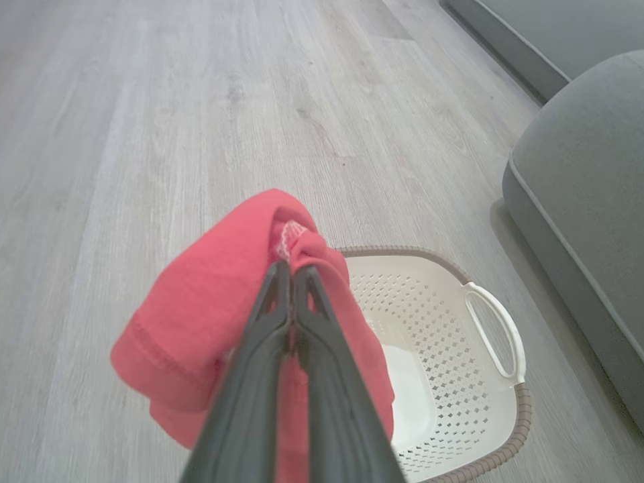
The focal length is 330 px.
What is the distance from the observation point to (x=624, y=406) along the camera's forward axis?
1.718 ft

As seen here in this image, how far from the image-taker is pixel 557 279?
0.571 metres

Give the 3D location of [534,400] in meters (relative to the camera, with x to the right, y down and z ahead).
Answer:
(0.316, 0.237, 0.500)

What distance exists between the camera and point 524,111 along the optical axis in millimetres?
1012

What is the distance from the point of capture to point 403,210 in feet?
2.222

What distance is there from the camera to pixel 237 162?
2.186 feet

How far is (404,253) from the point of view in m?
0.418

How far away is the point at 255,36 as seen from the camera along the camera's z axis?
0.999 meters

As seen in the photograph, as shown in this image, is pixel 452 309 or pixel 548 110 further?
pixel 548 110

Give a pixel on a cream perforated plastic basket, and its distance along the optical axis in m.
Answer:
[446,323], 0.438 m

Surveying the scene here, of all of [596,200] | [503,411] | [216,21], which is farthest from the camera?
[216,21]

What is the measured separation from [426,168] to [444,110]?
11.11 inches

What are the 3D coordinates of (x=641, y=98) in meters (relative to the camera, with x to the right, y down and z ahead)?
(0.427, -0.191, 0.430)

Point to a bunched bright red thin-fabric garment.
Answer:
[198,316]

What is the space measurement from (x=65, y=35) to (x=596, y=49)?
56.98 inches

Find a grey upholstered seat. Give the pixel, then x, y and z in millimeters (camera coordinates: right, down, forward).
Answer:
(634, 202), at (412, -52, 435)

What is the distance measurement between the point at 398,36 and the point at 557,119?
2.807ft

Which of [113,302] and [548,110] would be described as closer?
[113,302]

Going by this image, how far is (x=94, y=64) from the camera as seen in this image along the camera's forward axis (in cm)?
77.4

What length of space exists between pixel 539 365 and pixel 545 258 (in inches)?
7.16
